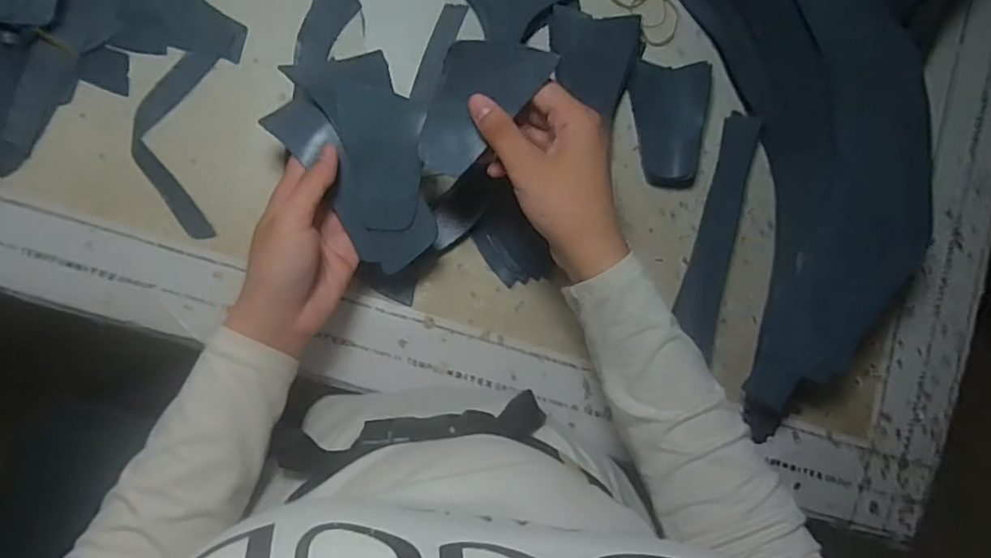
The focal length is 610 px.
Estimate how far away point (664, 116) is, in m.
0.47
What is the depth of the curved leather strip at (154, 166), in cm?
44.1
